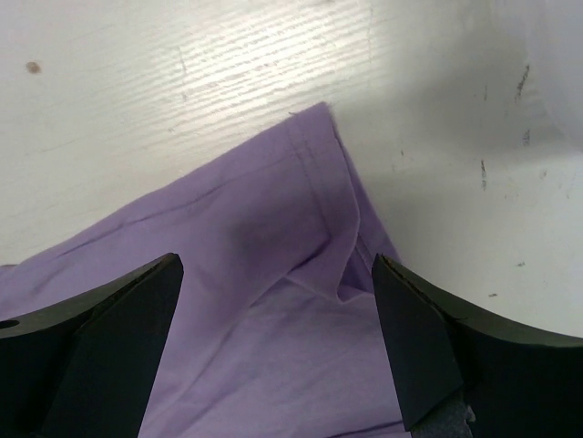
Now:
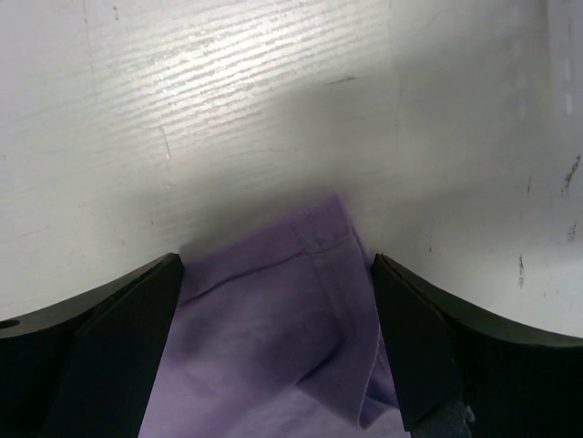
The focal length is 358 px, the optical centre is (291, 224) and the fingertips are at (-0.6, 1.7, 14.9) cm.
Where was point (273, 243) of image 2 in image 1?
[270, 146]
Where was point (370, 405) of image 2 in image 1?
[347, 289]
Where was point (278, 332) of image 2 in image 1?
[274, 229]
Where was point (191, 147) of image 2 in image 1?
[202, 63]
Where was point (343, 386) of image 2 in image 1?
[325, 273]
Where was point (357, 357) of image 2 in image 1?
[341, 249]
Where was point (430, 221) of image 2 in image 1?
[401, 127]
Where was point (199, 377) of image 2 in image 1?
[208, 270]
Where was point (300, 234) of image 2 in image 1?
[292, 139]
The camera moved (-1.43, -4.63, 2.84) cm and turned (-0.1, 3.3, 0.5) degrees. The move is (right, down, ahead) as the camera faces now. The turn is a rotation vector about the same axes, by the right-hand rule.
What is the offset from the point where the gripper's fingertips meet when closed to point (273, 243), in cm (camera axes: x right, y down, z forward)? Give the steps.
Same point in image 1: (270, 146)
Lens distortion: small
With the camera's turn undone = (270, 146) rotated by (0.1, -3.3, -0.5) degrees = (249, 145)
Disparity in y = 145 - 243 = -98 px
Pixels from centre = 145 - 224 = -79 px
Depth = (focal length * move down - pixels from centre * move ahead) / disparity = (358 * (-4.63) - (-79) * 2.84) / (-98) = (-1657.54 - (-224.36)) / (-98) = -1433.18 / (-98) = 14.6 cm
Right of the camera = (x - centre x) * depth / focal length = (273 - 291) * 14.6 / 358 = -0.7 cm
Down from the camera = (y - centre y) * depth / focal length = (243 - 224) * 14.6 / 358 = 0.8 cm
Offset = (right, down, depth) - fingertips = (-0.7, 0.8, 14.6) - (-0.6, 1.7, 14.9) = (-0.1, -0.9, -0.3) cm
If I closed now, would that point be between the fingertips? maybe
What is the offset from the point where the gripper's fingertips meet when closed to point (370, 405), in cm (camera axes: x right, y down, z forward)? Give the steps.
Same point in image 1: (347, 289)
Lens distortion: small
With the camera's turn undone = (347, 289) rotated by (0.1, -3.3, -0.5) degrees = (327, 287)
Disparity in y = 287 - 405 = -118 px
Pixels from centre = 287 - 224 = 63 px
Depth = (focal length * move down - pixels from centre * move ahead) / disparity = (358 * (-4.63) - 63 * 2.84) / (-118) = (-1657.54 - 178.92) / (-118) = -1836.46 / (-118) = 15.6 cm
Right of the camera = (x - centre x) * depth / focal length = (370 - 291) * 15.6 / 358 = 3.4 cm
Down from the camera = (y - centre y) * depth / focal length = (405 - 224) * 15.6 / 358 = 7.9 cm
Offset = (right, down, depth) - fingertips = (3.4, 7.9, 15.6) - (-0.6, 1.7, 14.9) = (4.0, 6.2, 0.7) cm
If I closed now, would that point be between the fingertips? no
